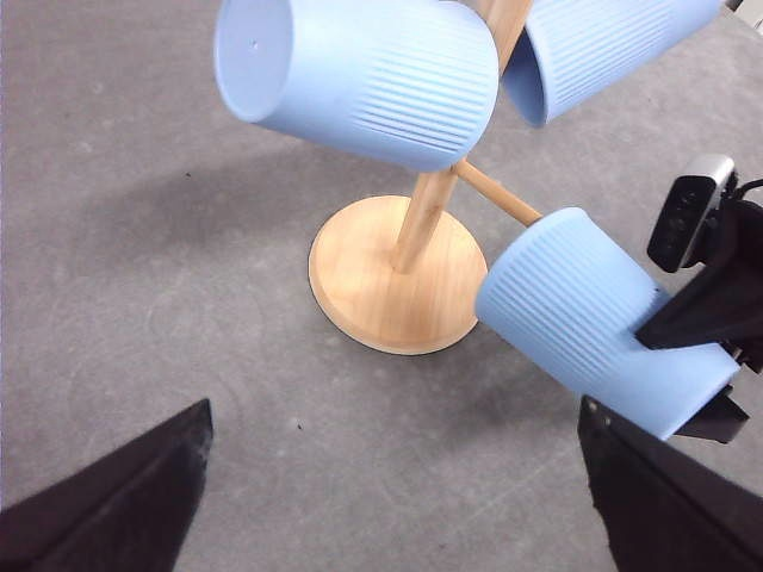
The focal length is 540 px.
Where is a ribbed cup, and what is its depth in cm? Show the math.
Pixel: (565, 297)
Edge pixels: (511, 245), (688, 418)
Size in pixels = √((688 - 511)² + (418 - 245)²) = 248 px
Actual size ≈ 11.0 cm
Distance from the camera = focal length × actual size / size in pixels = 540 × 11.0 / 248 = 24.0 cm
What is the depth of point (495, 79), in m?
0.26
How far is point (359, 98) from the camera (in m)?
0.22
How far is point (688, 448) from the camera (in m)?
0.42
